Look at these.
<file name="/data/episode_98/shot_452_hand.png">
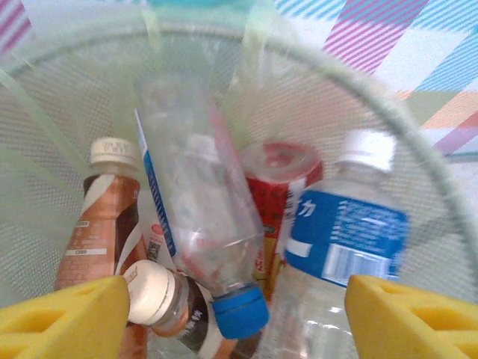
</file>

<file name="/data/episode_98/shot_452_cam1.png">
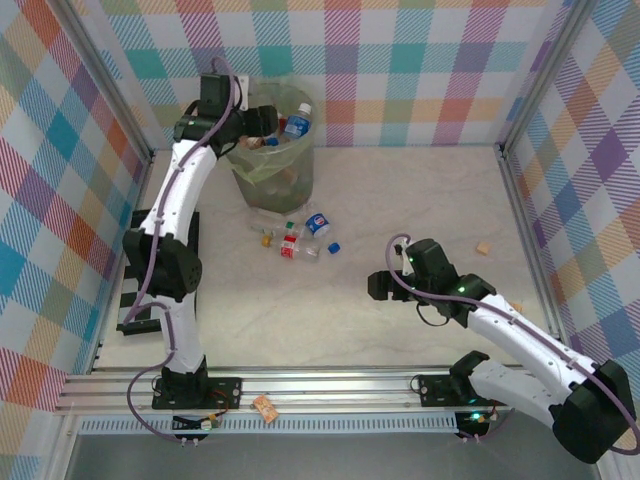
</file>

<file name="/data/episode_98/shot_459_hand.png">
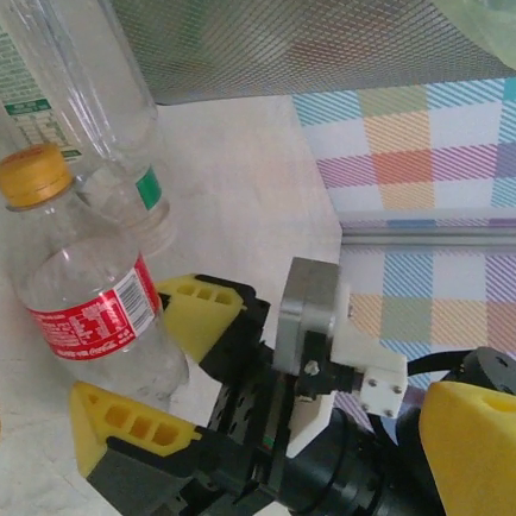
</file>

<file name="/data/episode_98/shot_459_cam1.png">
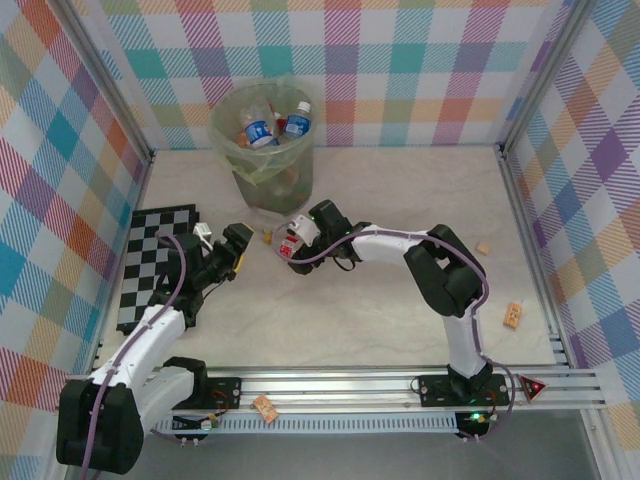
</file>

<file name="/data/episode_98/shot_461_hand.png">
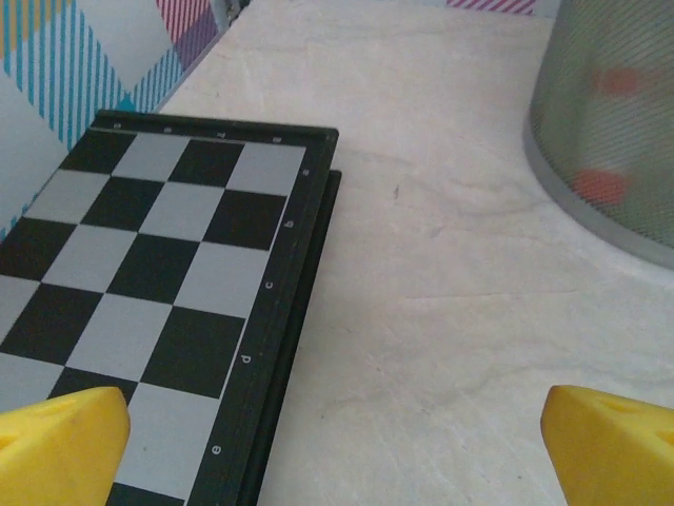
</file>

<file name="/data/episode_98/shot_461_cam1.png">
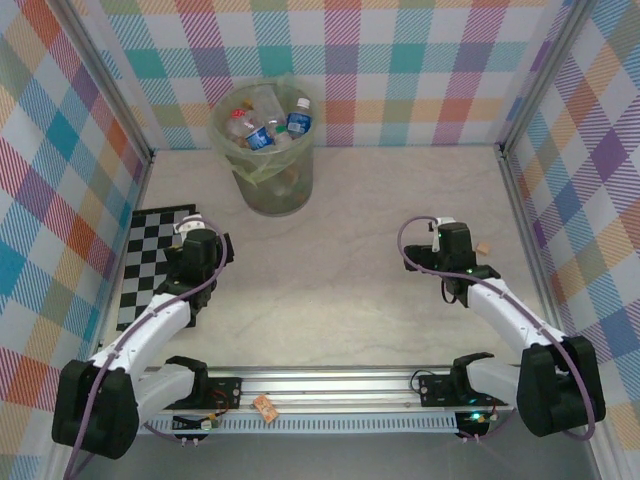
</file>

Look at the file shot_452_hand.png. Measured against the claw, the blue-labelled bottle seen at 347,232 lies right.
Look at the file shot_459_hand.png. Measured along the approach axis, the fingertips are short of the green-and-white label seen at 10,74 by 136 mm.
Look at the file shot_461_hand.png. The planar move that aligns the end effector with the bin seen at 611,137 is 147 mm right and 33 mm up.
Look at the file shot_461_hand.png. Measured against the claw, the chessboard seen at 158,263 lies left.
